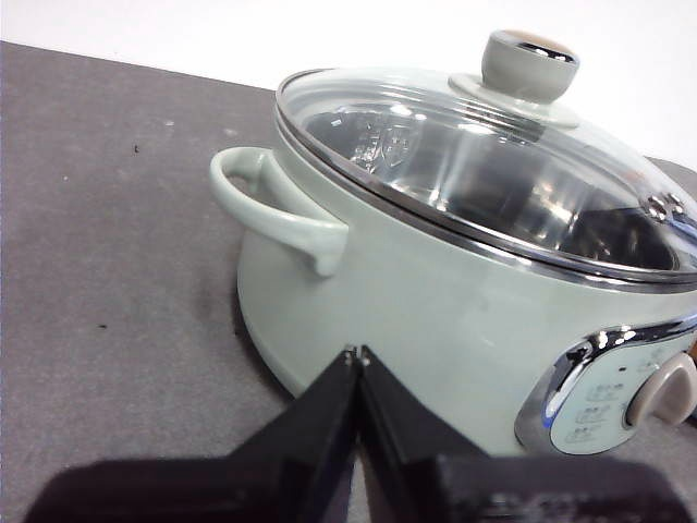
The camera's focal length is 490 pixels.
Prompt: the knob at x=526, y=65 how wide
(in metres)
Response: Approximately 0.031 metres.

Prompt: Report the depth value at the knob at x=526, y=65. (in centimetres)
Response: Approximately 23.6 centimetres.

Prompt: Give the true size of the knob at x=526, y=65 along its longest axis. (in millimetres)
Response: Approximately 44 millimetres.

